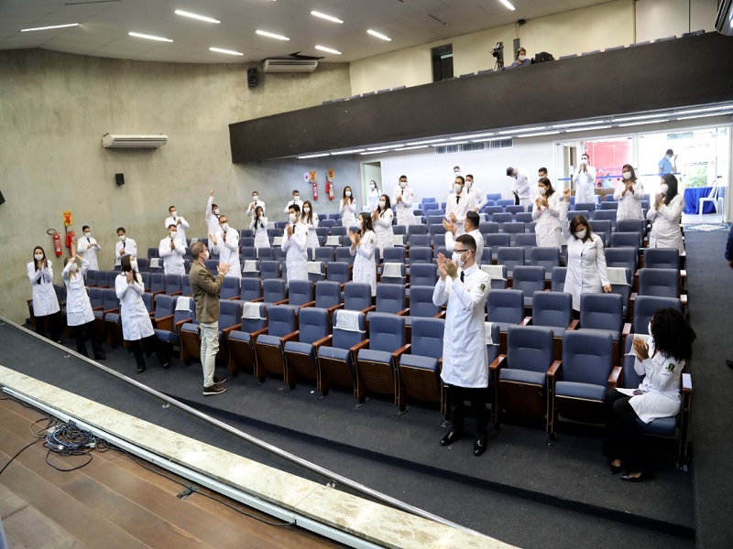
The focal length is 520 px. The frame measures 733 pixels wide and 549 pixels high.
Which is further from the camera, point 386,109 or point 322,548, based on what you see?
point 386,109

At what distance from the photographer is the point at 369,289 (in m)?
6.92

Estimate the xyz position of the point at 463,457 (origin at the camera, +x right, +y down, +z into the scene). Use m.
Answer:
(0.82, 1.57, 4.46)

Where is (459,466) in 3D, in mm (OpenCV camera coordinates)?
(772, 1593, 4348)

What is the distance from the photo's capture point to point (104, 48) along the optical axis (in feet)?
39.6

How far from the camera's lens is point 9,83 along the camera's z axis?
11.1 m

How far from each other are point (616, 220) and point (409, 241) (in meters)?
3.90

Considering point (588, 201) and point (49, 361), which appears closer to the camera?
point (49, 361)

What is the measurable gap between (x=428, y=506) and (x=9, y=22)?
1006cm

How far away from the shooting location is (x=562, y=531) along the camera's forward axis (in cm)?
359

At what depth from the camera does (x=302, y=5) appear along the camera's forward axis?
1162 centimetres

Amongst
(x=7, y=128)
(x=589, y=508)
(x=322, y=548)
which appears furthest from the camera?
(x=7, y=128)

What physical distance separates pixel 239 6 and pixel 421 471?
34.0 ft

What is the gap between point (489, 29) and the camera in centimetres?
1568

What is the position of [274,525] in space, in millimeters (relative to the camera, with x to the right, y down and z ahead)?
(-486, 1327, 2766)

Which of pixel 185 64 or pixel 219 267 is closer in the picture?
pixel 219 267

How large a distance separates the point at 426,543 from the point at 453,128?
10.8 metres

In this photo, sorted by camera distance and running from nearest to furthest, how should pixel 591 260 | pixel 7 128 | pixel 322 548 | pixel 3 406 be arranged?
1. pixel 322 548
2. pixel 3 406
3. pixel 591 260
4. pixel 7 128

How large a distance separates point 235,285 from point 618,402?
6.13 m

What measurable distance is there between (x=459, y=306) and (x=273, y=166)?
45.1 ft

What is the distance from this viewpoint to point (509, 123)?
11.3m

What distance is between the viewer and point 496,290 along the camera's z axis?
6.01 meters

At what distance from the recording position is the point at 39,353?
7.36 m
